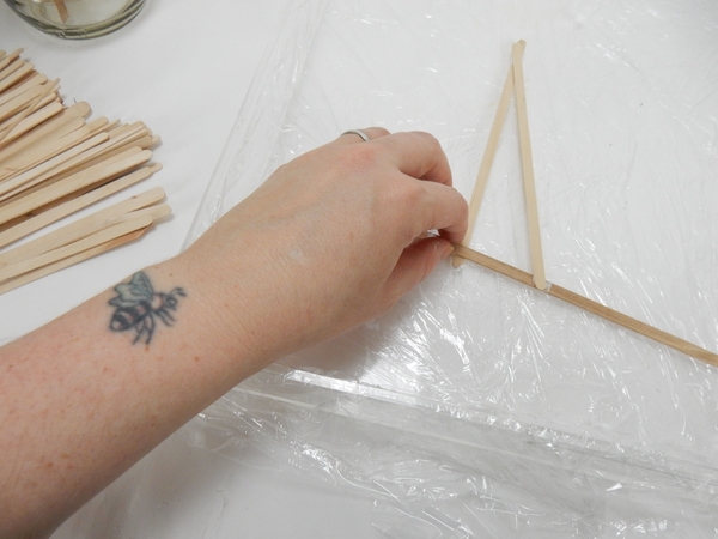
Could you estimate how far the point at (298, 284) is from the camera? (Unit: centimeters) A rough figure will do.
31 cm
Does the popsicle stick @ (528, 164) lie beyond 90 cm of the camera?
no
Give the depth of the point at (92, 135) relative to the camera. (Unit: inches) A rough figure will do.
17 in
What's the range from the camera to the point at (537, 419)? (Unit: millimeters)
358 mm
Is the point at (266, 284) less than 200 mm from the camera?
no
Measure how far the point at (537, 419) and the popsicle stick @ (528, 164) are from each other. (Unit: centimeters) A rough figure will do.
13 cm
